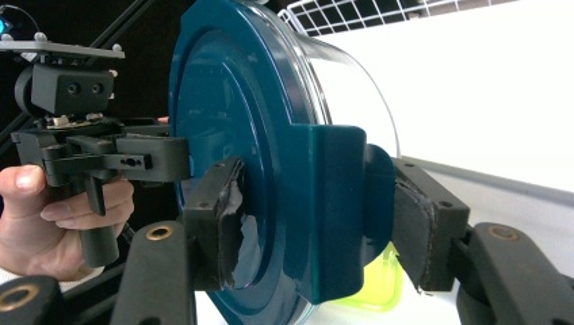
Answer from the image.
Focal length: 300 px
[INFO] the point at <465, 117> camera range: 40.4 cm
[INFO] the container at <271, 156> observed depth: 8.5 cm
[INFO] range to the point at <103, 75>: 21.6 cm
[INFO] measured distance the container at <271, 156> to the point at <103, 75>: 19.6 cm
